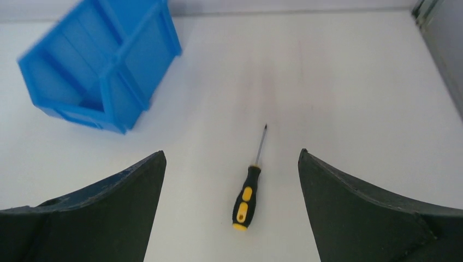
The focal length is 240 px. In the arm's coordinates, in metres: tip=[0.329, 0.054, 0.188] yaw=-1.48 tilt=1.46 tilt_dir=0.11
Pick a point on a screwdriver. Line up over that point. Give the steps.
Screwdriver: pixel (245, 204)
Going straight down, the gripper lands at: (246, 213)
Error right in the image ≈ 0.000 m
Error up in the image ≈ 0.010 m
Image right, in the arm's axes = (cos(yaw), sin(yaw)) = (cos(-1.48), sin(-1.48)) = (0.091, -0.996)
Image up, in the arm's axes = (-sin(yaw), cos(yaw)) = (0.996, 0.091)
Move = error right × image right + error up × image up = 0.000 × (0.091, -0.996) + 0.010 × (0.996, 0.091) = (0.010, 0.001) m
New position = tip + move = (0.329, 0.054) + (0.010, 0.001) = (0.339, 0.055) m
Length of the move = √(0.010² + 0.001²) = 0.010 m
Lined up already (within 0.02 m)? 0.010 < 0.02, so yes
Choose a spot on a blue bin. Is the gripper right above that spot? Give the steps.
Blue bin: pixel (94, 68)
Going straight down, the gripper lands at: (246, 213)
Error right in the image ≈ -0.278 m
Error up in the image ≈ 0.267 m
Image right, in the arm's axes = (cos(yaw), sin(yaw)) = (cos(-1.48), sin(-1.48)) = (0.091, -0.996)
Image up, in the arm's axes = (-sin(yaw), cos(yaw)) = (0.996, 0.091)
Move = error right × image right + error up × image up = -0.278 × (0.091, -0.996) + 0.267 × (0.996, 0.091) = (0.241, 0.301) m
New position = tip + move = (0.329, 0.054) + (0.241, 0.301) = (0.570, 0.355) m
Length of the move = √(0.241² + 0.301²) = 0.386 m
Lined up (within 0.02 m)? 0.386 ≥ 0.02, so no
